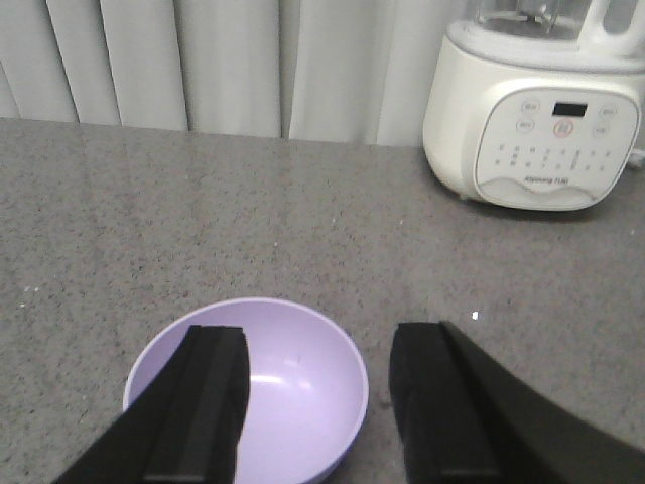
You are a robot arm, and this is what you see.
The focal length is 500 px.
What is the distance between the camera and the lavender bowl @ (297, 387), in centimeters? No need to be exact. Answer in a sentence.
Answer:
The lavender bowl @ (297, 387) appears at a camera distance of 33 cm.
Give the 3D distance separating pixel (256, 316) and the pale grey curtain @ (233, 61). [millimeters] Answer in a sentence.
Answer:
Going straight from pixel (256, 316) to the pale grey curtain @ (233, 61) covers 430 mm.
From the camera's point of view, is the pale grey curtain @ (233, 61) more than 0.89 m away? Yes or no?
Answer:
No.
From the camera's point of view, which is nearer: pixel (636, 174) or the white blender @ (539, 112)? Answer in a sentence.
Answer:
Out of pixel (636, 174) and the white blender @ (539, 112), closest to the camera is the white blender @ (539, 112).
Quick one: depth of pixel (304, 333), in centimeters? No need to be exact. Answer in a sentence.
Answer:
From the lens, pixel (304, 333) is about 33 cm away.
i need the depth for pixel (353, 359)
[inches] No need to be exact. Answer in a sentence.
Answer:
In camera coordinates, pixel (353, 359) has a depth of 12 in.
